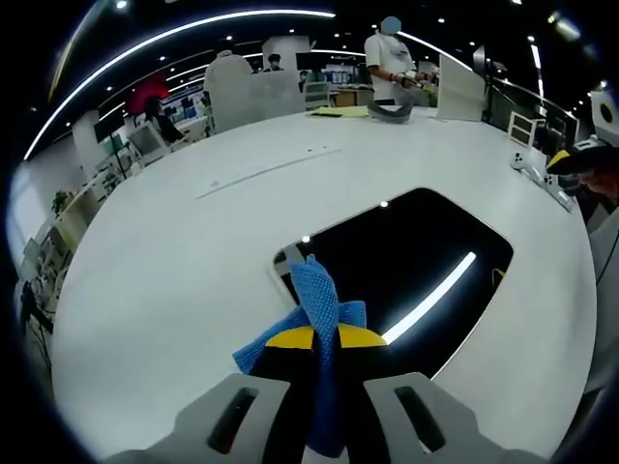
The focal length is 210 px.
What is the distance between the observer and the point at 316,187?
27.9 cm

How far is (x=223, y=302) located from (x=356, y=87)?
5406 millimetres

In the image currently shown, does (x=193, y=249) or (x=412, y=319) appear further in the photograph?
(x=193, y=249)

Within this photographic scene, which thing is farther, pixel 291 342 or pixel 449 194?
pixel 449 194

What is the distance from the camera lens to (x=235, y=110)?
748 millimetres

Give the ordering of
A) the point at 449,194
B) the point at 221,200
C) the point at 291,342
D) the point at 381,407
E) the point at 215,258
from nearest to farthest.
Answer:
the point at 381,407, the point at 291,342, the point at 215,258, the point at 449,194, the point at 221,200

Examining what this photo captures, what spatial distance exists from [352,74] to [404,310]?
6371 millimetres

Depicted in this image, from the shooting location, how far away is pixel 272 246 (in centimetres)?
20.0

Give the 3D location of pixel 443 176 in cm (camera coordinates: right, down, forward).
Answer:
(20.9, -10.3, 29.2)

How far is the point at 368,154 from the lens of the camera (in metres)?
0.365

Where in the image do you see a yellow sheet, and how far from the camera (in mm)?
[334,112], 734 mm

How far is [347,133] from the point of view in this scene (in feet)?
1.593

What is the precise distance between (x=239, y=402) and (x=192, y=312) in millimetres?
133

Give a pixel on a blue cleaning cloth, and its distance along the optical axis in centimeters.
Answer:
(315, 295), 11.6 centimeters

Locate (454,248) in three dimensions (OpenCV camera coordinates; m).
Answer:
(0.131, 0.012, 0.171)

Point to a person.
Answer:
(389, 56)

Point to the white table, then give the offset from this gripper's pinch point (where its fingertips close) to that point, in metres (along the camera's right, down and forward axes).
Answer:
[173, 272], offset (-0.159, -0.011, 0.056)

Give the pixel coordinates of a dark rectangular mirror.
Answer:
(406,275)

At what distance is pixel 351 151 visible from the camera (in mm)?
381

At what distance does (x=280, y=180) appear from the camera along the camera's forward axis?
30.4 centimetres

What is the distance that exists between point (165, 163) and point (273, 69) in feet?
13.367

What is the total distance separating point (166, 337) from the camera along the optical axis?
124mm
